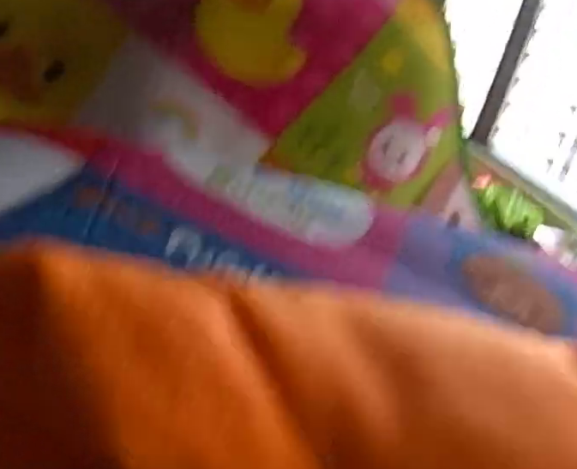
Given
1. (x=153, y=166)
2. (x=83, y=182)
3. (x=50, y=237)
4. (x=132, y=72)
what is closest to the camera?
(x=50, y=237)

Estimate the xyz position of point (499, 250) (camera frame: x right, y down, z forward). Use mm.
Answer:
(165, 9, 484)

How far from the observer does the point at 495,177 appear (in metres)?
2.774

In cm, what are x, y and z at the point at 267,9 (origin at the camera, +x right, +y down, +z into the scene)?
(-1.6, -22.7, 62.1)

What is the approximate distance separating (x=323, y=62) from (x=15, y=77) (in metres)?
0.324

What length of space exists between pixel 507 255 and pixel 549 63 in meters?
2.603

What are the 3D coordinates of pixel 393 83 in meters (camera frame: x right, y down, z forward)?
(0.115, -0.166, 0.684)

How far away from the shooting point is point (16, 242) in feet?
0.953

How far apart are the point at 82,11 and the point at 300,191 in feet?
1.159

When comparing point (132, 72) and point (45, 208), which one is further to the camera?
point (132, 72)

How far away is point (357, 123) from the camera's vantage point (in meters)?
0.693

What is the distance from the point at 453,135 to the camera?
75.2 cm

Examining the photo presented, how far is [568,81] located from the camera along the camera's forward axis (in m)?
2.634

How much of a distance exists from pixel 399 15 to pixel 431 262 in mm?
341

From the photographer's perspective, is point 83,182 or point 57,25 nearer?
point 83,182

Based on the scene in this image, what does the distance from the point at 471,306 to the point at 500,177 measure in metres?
2.513

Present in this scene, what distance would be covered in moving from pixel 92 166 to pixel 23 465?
285mm

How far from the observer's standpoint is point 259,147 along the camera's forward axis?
669 mm

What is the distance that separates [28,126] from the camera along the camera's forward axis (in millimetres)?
412

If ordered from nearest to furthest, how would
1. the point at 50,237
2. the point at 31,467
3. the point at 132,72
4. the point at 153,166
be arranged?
the point at 31,467 < the point at 50,237 < the point at 153,166 < the point at 132,72

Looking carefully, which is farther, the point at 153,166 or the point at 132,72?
the point at 132,72

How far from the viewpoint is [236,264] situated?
345 millimetres

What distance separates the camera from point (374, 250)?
1.366ft
